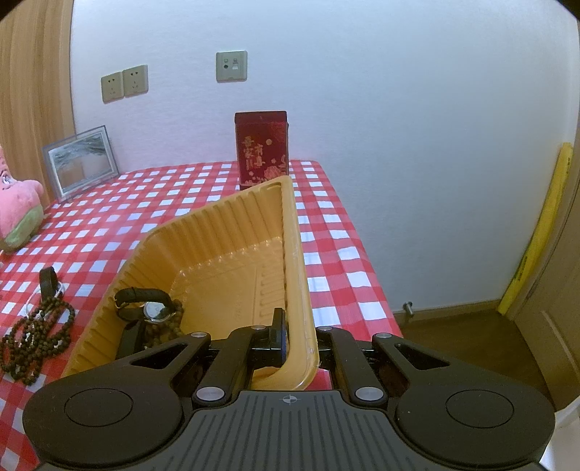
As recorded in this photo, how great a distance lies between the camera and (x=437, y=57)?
57.0 centimetres

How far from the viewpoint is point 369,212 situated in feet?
2.85

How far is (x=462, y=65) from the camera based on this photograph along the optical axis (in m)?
0.57

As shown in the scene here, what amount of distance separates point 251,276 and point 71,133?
2.827 ft

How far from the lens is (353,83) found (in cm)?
63.6

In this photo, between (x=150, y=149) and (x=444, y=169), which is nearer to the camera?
(x=150, y=149)

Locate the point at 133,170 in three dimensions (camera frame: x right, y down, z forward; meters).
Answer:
(-0.493, -0.256, 0.732)

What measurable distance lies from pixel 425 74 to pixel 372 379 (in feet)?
2.85

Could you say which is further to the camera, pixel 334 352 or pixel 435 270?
pixel 435 270

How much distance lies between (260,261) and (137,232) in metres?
0.29

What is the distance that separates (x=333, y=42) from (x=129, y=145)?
666mm

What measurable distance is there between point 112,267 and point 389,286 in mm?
999

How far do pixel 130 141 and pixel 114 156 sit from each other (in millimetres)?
80

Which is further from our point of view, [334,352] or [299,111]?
[299,111]

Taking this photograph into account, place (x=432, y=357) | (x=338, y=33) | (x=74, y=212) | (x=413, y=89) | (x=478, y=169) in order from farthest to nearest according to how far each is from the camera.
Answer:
(x=478, y=169), (x=413, y=89), (x=338, y=33), (x=74, y=212), (x=432, y=357)

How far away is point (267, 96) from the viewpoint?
65.2 cm

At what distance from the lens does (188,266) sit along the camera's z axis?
1.029ft

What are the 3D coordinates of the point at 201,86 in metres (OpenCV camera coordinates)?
(-0.242, -0.452, 0.618)

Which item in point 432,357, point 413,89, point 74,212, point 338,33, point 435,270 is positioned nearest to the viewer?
point 432,357

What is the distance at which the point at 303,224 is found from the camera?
17.43 inches

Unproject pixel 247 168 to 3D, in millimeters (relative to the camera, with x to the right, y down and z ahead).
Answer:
(-85, -170, 537)

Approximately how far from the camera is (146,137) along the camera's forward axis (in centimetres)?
68.1

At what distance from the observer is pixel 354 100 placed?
0.67 meters
